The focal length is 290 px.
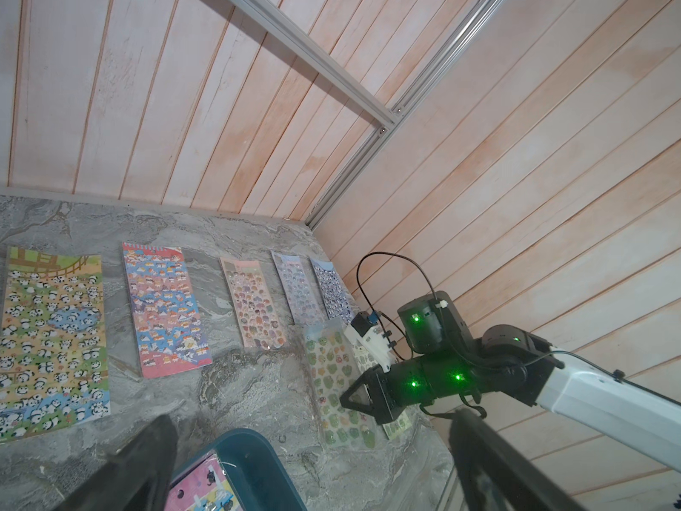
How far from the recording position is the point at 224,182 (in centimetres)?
63.3

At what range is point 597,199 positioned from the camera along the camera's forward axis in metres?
0.613

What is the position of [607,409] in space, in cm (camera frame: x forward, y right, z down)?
(32.3, 27.7, 15.1)

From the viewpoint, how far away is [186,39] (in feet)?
1.340

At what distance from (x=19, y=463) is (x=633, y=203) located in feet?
3.116

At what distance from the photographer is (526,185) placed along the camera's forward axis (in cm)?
67.2

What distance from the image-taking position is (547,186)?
2.141ft

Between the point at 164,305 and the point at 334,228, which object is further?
the point at 334,228

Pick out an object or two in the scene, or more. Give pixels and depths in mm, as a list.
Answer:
- green sticker sheet (329,375): 560 mm

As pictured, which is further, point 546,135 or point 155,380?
point 546,135

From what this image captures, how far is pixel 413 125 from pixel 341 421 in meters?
0.689

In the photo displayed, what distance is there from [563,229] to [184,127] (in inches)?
30.35

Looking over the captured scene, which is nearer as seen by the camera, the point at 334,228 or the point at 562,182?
the point at 562,182

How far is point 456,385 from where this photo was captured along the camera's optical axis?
0.374 m

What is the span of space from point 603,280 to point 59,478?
87.4 cm

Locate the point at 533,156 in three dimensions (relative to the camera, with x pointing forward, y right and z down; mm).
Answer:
(664, 412, -200)

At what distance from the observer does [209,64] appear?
0.449m

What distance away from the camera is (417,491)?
1.782ft
